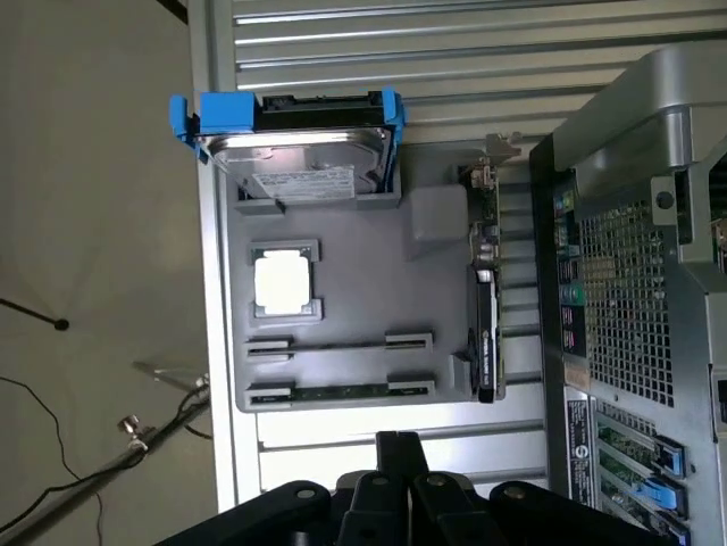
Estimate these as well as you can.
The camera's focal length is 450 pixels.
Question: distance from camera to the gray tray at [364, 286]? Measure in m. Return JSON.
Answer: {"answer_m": 0.366}

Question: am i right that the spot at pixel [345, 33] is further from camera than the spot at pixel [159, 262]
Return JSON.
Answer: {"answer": false}

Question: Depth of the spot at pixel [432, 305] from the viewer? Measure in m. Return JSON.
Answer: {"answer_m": 0.364}

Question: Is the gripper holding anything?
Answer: No, its fingers are empty.

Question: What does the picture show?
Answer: A robot gripper points at a grey tray of computer parts on a ribbed metal table, with a computer case to the right.

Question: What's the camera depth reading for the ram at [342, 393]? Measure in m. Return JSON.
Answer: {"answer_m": 0.351}

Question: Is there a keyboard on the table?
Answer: No, there isn't.

